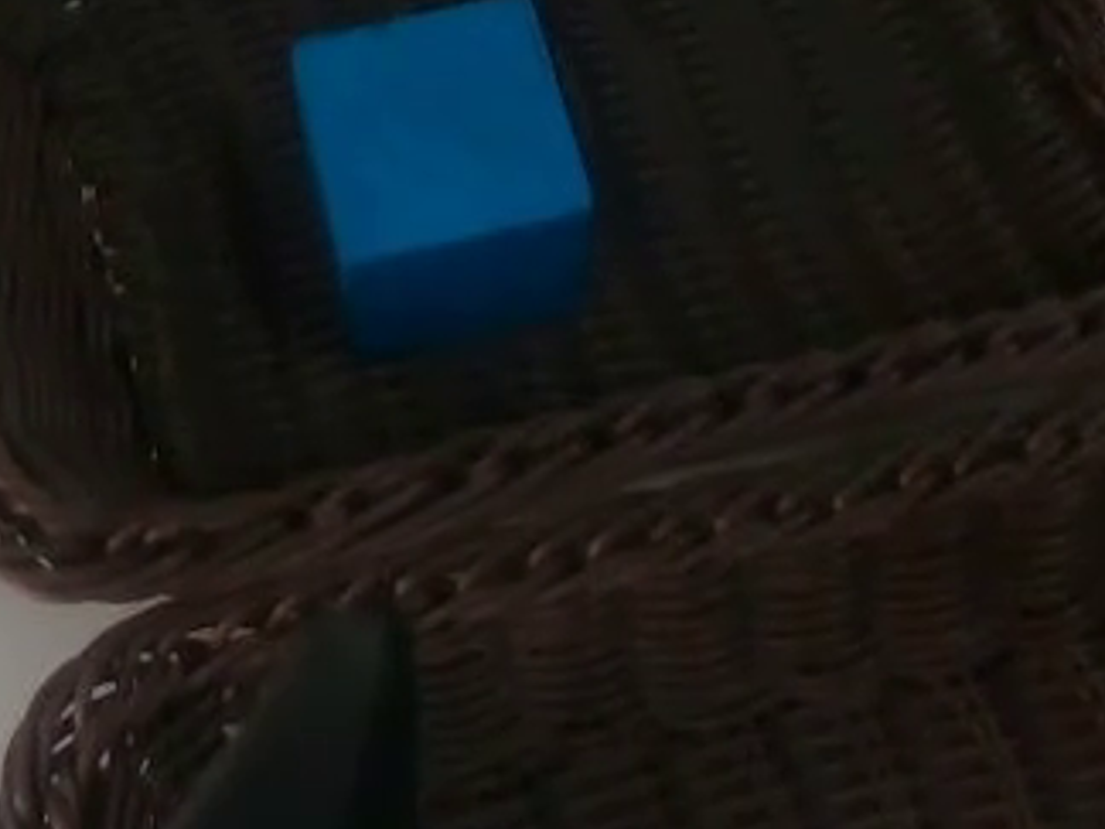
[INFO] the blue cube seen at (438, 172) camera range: 39.5 centimetres
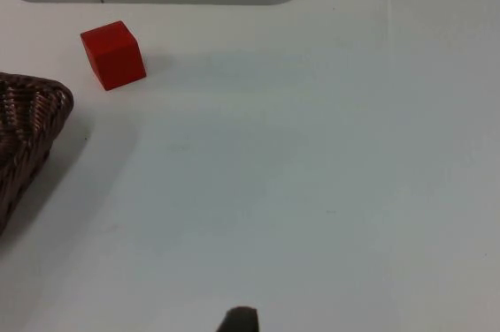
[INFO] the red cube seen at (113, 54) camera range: 58.2 centimetres
